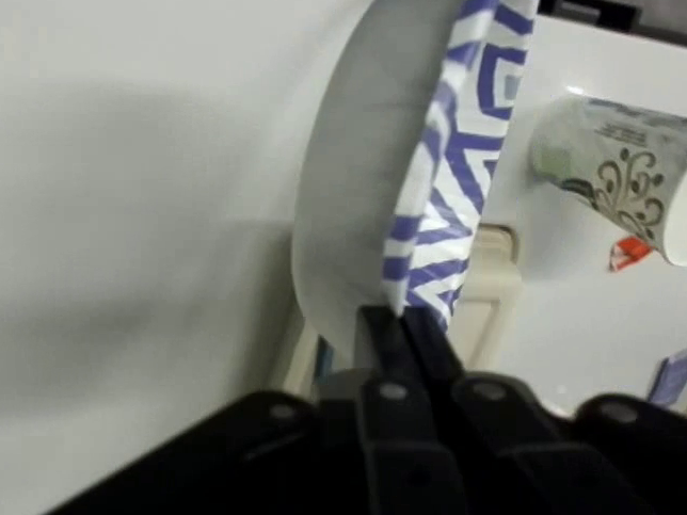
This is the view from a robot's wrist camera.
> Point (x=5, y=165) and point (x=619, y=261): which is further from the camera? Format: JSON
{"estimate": "point (x=619, y=261)"}
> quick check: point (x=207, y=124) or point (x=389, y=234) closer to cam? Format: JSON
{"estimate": "point (x=389, y=234)"}
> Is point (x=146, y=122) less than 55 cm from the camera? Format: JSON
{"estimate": true}
